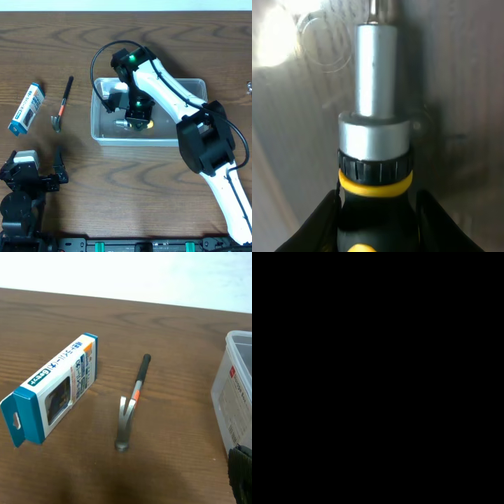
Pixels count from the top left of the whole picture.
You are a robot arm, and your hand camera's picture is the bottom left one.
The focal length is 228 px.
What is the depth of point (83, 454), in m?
0.258
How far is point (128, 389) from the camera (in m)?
0.343
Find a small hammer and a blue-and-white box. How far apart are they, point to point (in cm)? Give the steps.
Small hammer: at (129, 409), depth ≈ 23.7 cm
Blue-and-white box: at (51, 388), depth ≈ 23.8 cm
Gap in the image plane ≈ 8.4 cm
Depth gap = 23.8 - 23.7 = 0.1 cm
Distance = √(gap in the image plane² + depth gap²) = √(8.4² + 0.1²) = 8.4 cm
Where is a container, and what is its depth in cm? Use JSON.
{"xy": [250, 403], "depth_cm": 20.7}
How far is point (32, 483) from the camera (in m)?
0.230
